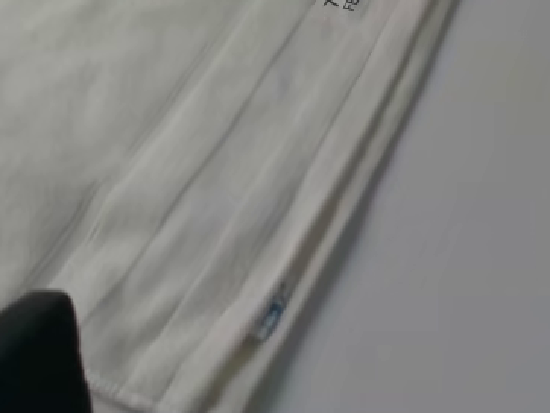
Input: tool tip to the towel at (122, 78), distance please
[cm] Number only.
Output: 41.0
